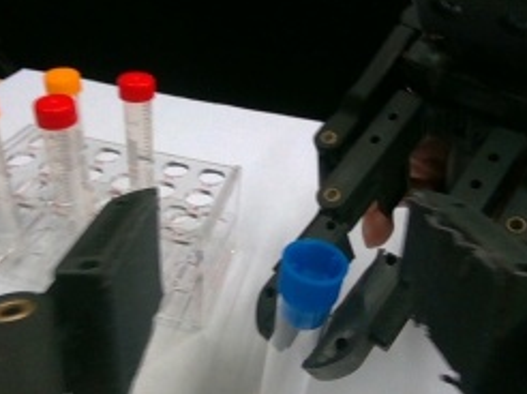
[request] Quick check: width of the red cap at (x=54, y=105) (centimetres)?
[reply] 1.9 centimetres
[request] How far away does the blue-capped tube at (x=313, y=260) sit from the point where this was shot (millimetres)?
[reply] 119 millimetres
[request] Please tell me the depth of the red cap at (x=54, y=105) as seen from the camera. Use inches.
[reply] 9.1 inches
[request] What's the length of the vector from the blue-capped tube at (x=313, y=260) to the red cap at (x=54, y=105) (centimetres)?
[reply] 17.2 centimetres
